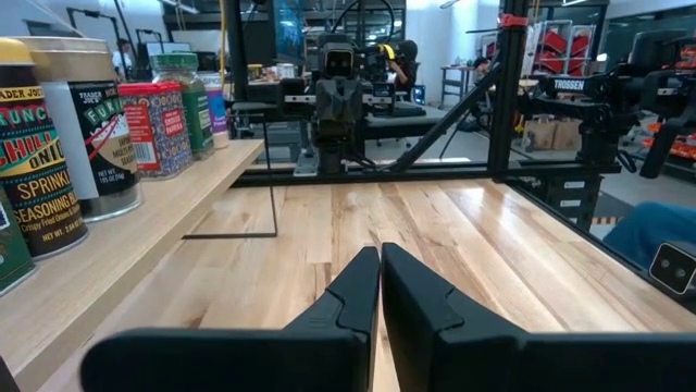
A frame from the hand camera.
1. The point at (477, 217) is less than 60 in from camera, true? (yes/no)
Yes
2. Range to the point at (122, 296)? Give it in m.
0.180 m or so.
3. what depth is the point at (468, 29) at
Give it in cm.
Looks like 475.6 cm.
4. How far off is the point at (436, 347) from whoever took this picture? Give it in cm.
5.5 cm.
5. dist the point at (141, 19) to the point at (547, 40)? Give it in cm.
Around 476.7 cm.
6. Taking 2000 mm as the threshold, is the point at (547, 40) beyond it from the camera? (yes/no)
Yes
